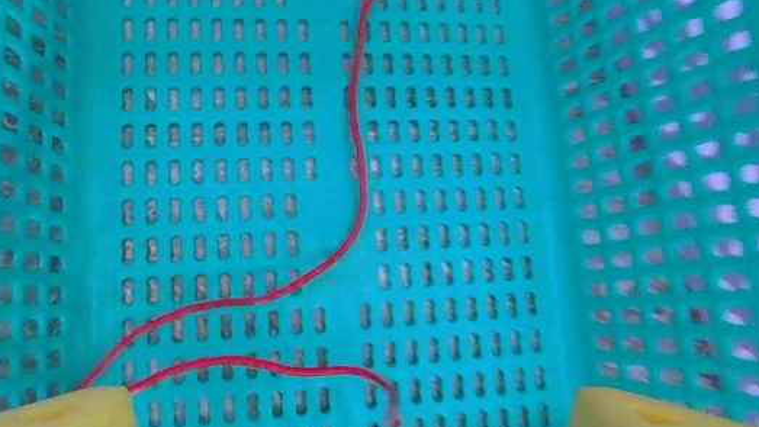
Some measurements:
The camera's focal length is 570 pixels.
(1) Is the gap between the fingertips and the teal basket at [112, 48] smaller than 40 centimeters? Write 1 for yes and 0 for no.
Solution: 1
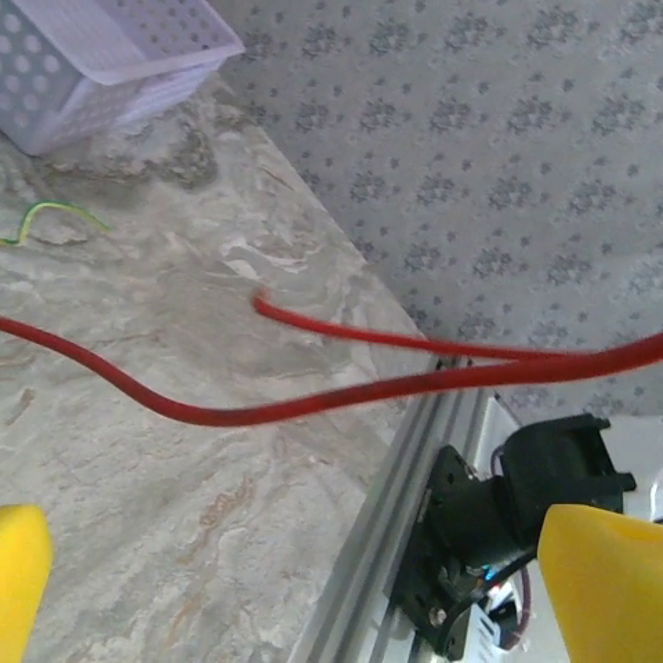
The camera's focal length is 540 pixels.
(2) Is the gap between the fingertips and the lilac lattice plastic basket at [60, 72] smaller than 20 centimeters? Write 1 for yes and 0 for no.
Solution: 0
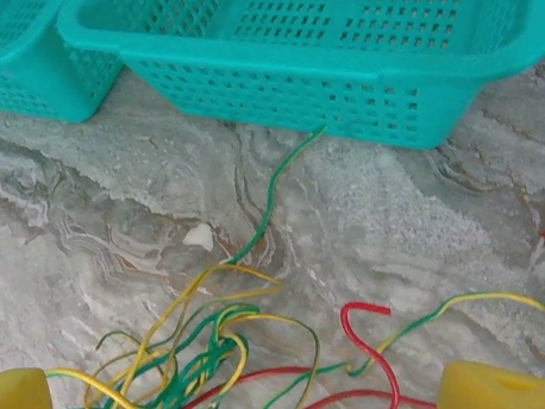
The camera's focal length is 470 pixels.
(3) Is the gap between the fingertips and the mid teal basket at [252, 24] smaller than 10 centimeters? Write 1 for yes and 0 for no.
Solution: 0
